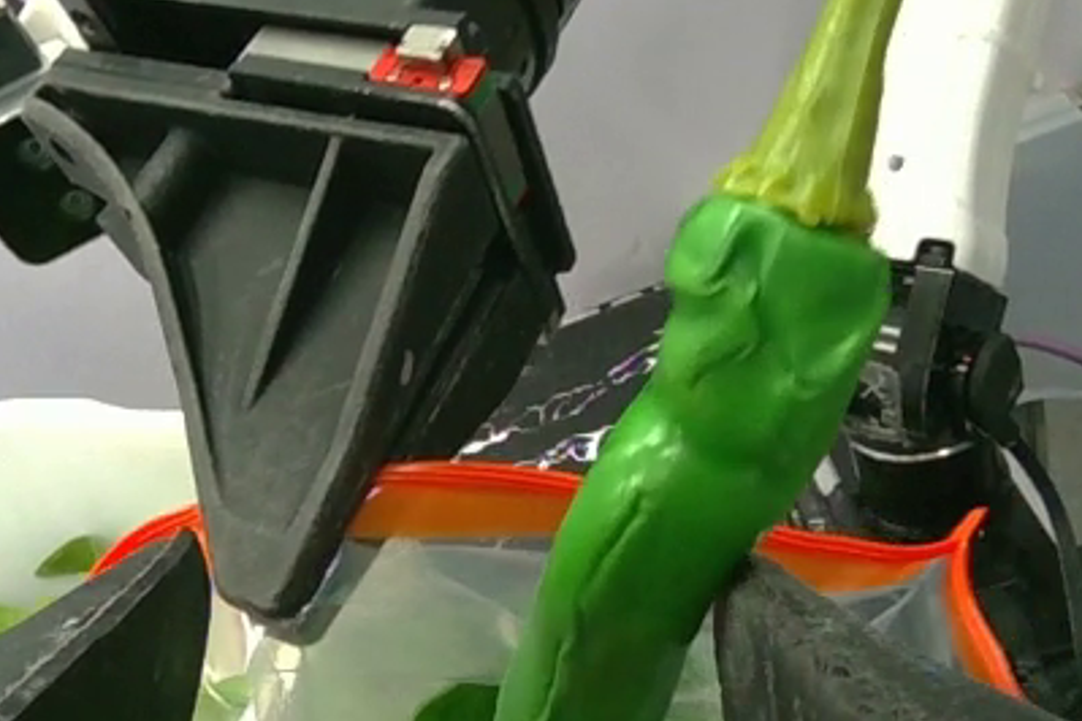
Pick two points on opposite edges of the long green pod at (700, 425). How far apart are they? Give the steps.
Physical span ≈ 2.1 cm
Edges: (638, 398), (809, 473)
Span in the image = √((809 − 638)² + (473 − 398)²) = 187 px
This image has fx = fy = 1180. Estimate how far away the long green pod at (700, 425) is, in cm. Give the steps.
Distance from the camera = focal length × physical span ÷ span in the image = 1180 × 2.1 ÷ 187 = 13.3 cm
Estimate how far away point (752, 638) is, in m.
0.126
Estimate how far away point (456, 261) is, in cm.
19.4
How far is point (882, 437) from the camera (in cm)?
46.5
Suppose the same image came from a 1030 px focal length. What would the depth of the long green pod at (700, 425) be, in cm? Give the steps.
Distance from the camera = focal length × physical span ÷ span in the image = 1030 × 2.1 ÷ 187 = 11.6 cm
